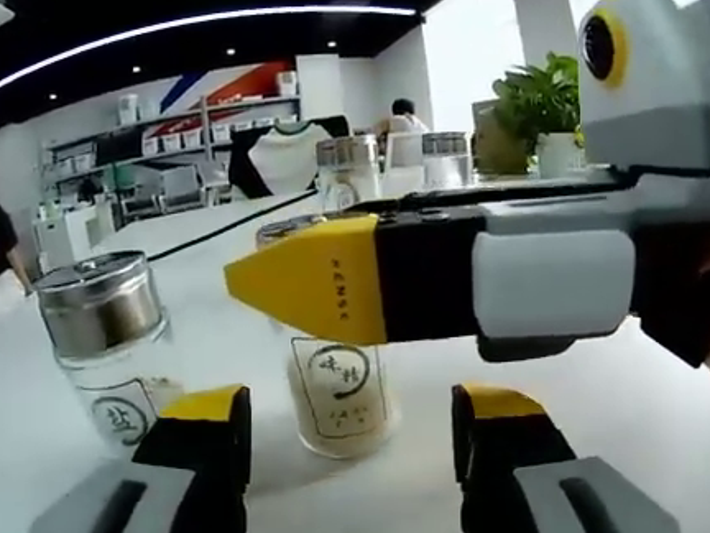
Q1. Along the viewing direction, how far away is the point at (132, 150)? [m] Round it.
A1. 2.90 meters from the camera.

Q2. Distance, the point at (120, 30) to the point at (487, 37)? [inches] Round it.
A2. 163 inches or so.

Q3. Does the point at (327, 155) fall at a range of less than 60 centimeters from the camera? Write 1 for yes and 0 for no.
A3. 1

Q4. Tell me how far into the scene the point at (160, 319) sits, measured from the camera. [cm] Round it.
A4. 10 centimeters or so.

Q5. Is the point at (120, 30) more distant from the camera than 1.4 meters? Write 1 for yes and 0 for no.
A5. 1

